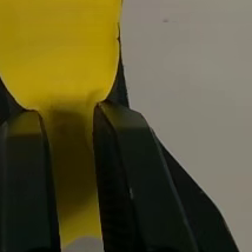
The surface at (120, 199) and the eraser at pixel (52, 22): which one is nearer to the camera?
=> The surface at (120, 199)
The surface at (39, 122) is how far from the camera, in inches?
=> 3.4 inches
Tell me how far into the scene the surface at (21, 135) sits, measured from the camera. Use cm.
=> 7.9 centimetres
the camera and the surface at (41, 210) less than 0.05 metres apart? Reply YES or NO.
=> NO
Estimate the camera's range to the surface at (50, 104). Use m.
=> 0.099 metres
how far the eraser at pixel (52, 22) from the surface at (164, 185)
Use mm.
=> 47 millimetres
